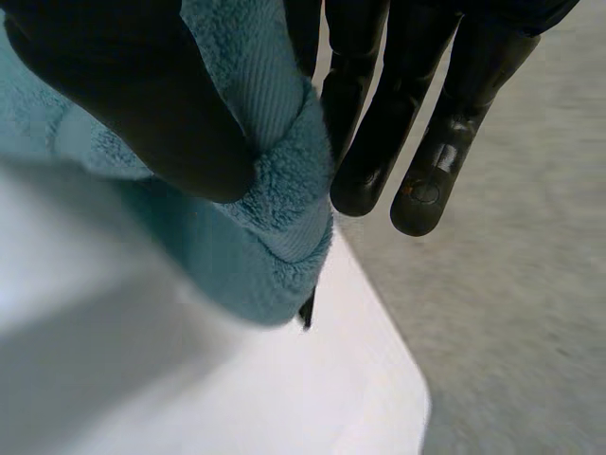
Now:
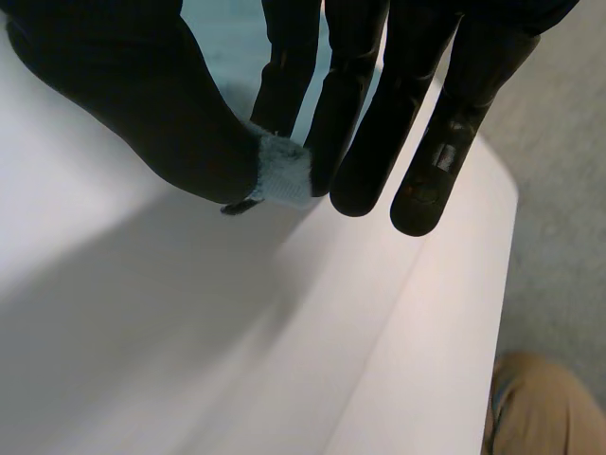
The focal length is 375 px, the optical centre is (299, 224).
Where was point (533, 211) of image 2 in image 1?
[445, 421]
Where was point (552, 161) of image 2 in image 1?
[465, 375]
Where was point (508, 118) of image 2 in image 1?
[427, 323]
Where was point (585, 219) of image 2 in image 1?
[495, 442]
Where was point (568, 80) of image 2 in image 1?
[481, 302]
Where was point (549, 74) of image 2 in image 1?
[465, 292]
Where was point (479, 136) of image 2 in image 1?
[397, 334]
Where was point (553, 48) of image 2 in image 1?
[469, 271]
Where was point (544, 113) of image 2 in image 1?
[460, 327]
